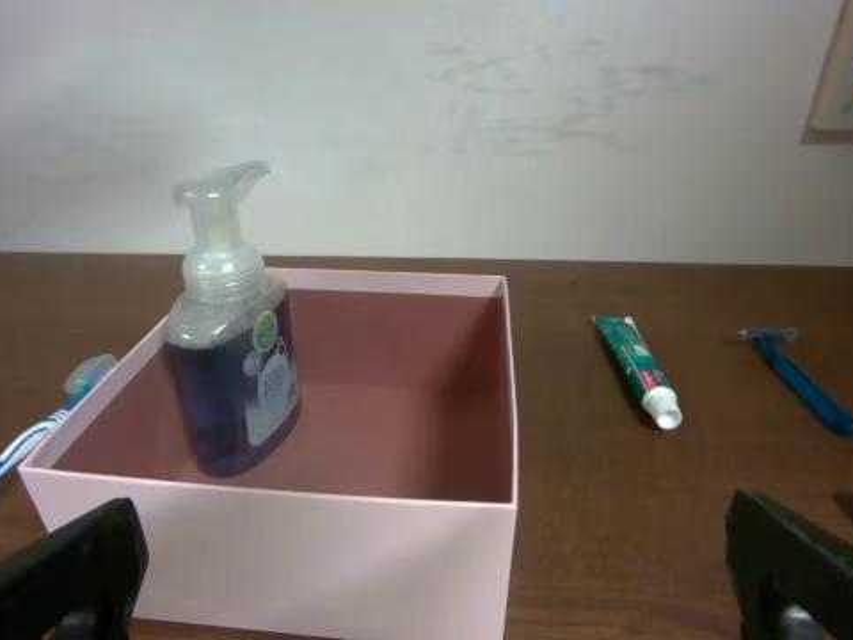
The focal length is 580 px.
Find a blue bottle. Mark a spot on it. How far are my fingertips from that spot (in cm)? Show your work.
Where the fingertips would meet: pixel (418, 529), depth ~ 9.5 cm
Blue bottle: pixel (230, 336), depth ~ 31.0 cm
Forward = object depth - fingertip depth = 31.0 - 9.5 = 21.5 cm
Right of the fingertips ~ -10.2 cm
Down from the fingertips ~ -2.5 cm
Distance = sqrt(forward**2 + right**2 + down**2) = sqrt(21.5**2 + (-10.2)**2 + (-2.5)**2) = 23.9 cm
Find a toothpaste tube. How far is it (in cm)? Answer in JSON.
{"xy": [656, 393], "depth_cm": 38.0}
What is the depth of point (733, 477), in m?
0.342
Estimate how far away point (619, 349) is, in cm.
43.9
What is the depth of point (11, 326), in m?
0.504
